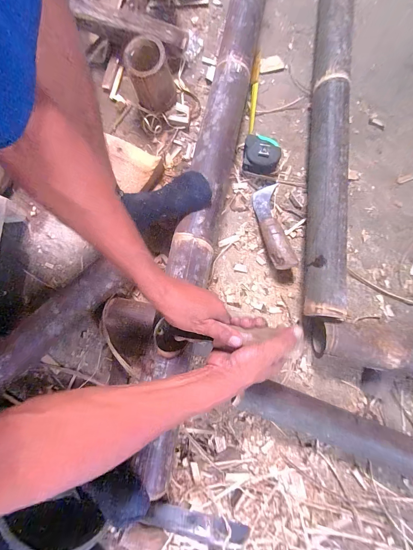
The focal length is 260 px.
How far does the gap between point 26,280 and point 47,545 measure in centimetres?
43.2

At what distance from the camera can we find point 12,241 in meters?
0.544

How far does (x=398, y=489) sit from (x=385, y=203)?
22.26 inches

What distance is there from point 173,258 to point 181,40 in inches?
21.20

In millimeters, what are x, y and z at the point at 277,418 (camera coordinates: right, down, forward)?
(120, 243, 432)

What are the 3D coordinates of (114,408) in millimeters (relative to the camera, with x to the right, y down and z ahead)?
(-98, 142, 272)

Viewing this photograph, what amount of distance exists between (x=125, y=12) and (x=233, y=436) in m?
0.962

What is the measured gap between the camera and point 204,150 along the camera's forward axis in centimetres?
49.2

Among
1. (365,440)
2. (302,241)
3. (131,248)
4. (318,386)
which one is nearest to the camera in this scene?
(131,248)

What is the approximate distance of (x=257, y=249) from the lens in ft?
1.816

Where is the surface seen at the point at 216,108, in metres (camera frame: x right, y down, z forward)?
(0.021, -0.337, 0.515)

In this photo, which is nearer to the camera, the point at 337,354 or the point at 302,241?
the point at 337,354

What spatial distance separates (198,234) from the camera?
44.8 centimetres

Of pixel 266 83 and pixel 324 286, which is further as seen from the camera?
pixel 266 83

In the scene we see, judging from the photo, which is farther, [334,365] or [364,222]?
[364,222]

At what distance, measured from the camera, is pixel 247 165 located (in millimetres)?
558

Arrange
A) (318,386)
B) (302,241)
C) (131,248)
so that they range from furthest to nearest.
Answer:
(302,241), (318,386), (131,248)

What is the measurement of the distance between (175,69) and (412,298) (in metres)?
0.755

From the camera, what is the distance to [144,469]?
360 millimetres

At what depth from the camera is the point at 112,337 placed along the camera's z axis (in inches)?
18.16

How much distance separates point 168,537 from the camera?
1.415ft

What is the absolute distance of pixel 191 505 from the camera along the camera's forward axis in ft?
1.469

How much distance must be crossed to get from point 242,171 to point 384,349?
1.473 feet
